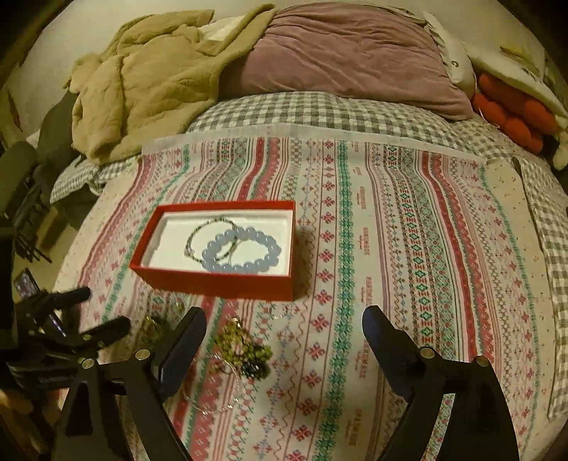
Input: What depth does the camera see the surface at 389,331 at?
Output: Measured from the camera, the surface at 389,331 is 0.085m away.
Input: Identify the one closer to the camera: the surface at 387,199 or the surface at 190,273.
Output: Of the surface at 387,199 and the surface at 190,273, the shallower in depth is the surface at 190,273.
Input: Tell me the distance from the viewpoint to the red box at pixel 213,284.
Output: The distance from the camera to the red box at pixel 213,284 is 0.201m.
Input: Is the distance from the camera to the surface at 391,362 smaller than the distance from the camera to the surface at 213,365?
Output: yes
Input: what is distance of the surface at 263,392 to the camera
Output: From where the picture was taken, the surface at 263,392 is about 0.173m away.
